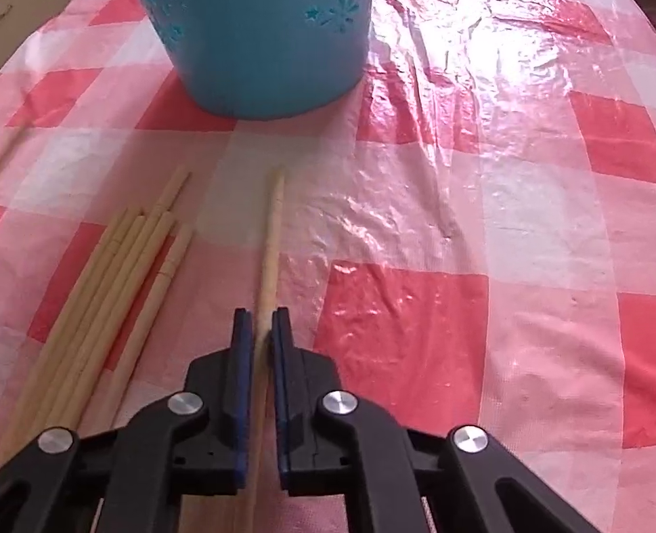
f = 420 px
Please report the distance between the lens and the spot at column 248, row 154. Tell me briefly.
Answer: Around 16.9 centimeters.
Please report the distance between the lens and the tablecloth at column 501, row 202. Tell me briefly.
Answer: Around 15.0 centimeters.
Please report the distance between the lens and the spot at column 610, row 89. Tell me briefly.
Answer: Around 17.8 centimeters.
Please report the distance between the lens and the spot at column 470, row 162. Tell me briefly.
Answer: Around 16.0 centimeters.
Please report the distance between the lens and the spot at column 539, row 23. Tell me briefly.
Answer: Around 20.8 centimeters.
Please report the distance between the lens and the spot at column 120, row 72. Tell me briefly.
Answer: Around 20.9 centimeters.
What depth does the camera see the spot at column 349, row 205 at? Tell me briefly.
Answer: Looks like 15.4 centimeters.
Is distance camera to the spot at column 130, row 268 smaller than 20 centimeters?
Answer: yep
